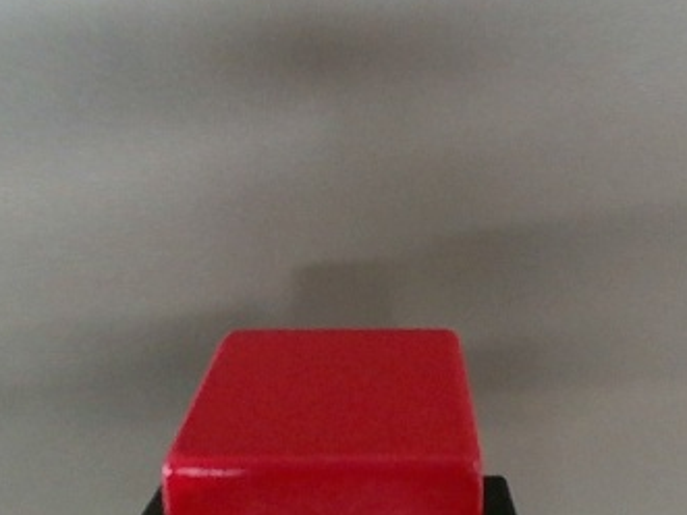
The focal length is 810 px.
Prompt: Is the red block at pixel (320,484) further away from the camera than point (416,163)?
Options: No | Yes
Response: No

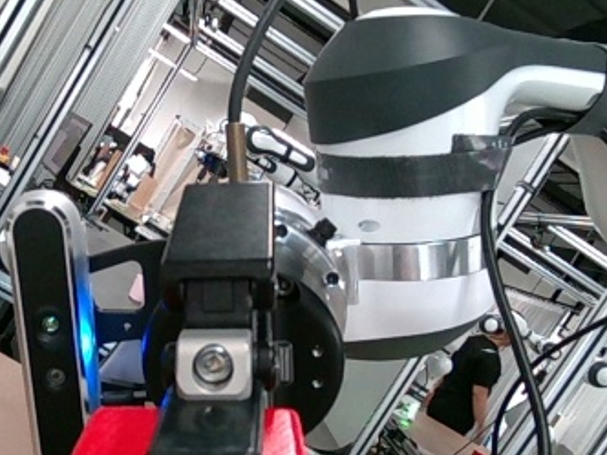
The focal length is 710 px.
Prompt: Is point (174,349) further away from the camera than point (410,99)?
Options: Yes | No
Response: No

